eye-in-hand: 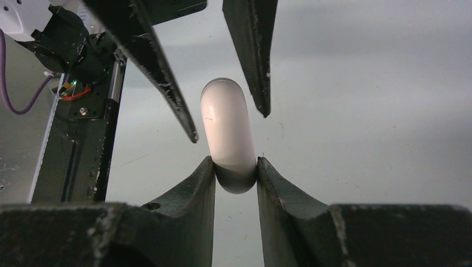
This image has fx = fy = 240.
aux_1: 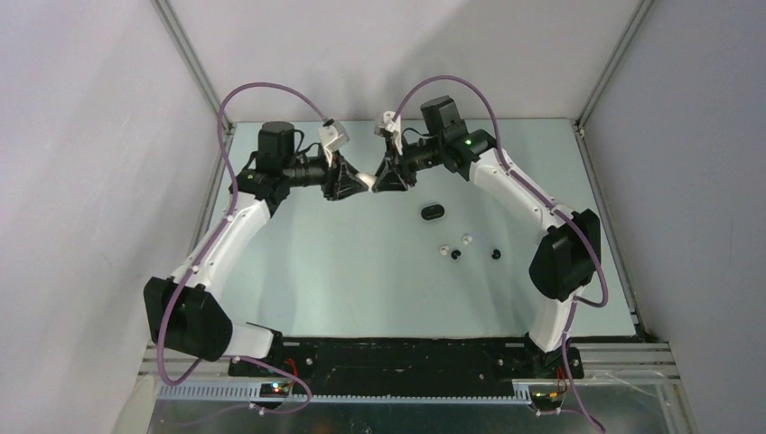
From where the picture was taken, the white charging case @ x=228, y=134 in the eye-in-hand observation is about 0.120 meters away.
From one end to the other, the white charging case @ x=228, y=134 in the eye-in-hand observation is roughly 0.063 meters.
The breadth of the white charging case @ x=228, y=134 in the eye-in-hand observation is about 0.023 meters.
